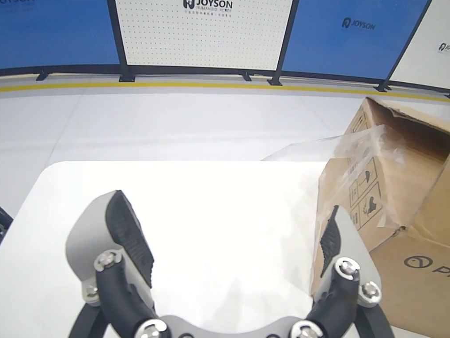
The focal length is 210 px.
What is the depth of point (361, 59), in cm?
217.7
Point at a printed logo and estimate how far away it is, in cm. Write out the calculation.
Location: (209, 6)
Opposite edges: (182, 4), (232, 9)
Size in pixels = √((232 - 182)² + (9 - 4)²) = 50 px
Actual size ≈ 39.8 cm
Depth = focal length × actual size / size in pixels = 210 × 39.8 / 50 = 167.2 cm
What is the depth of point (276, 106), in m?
1.86
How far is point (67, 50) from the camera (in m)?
1.64
